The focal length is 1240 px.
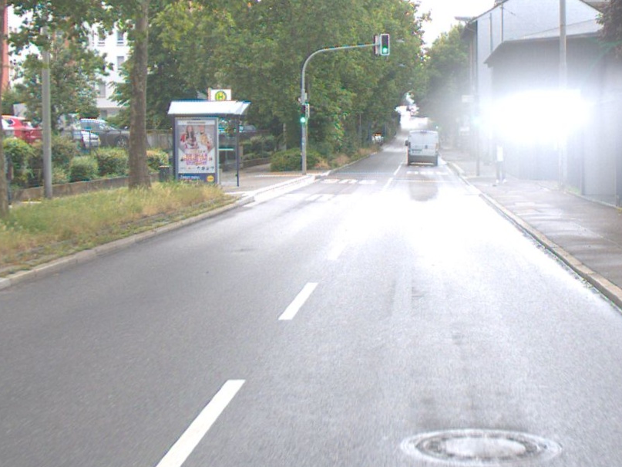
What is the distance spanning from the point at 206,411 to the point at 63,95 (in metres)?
37.2

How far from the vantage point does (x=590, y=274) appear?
48.2 feet

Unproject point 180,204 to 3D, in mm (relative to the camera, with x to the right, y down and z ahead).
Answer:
(-2755, -585, 27023)

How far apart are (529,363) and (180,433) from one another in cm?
305

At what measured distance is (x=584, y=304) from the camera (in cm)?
1222

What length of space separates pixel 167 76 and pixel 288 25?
786 centimetres

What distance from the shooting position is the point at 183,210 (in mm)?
26538

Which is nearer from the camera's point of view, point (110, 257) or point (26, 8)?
point (110, 257)

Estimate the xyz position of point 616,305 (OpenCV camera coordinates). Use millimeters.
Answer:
(3080, 699, 12380)

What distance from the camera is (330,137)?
72.6m

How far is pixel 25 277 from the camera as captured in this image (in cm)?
1456

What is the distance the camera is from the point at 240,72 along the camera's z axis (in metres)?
65.7

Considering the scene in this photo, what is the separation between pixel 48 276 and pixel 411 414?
873 centimetres

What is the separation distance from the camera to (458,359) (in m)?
9.08

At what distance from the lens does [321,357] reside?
30.8ft

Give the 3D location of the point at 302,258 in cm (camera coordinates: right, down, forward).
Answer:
(-10, 33, 1745)

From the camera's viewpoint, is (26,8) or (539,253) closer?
(539,253)

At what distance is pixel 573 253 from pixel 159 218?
946 centimetres

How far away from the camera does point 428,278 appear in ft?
47.9

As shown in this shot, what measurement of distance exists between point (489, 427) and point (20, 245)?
10.6m
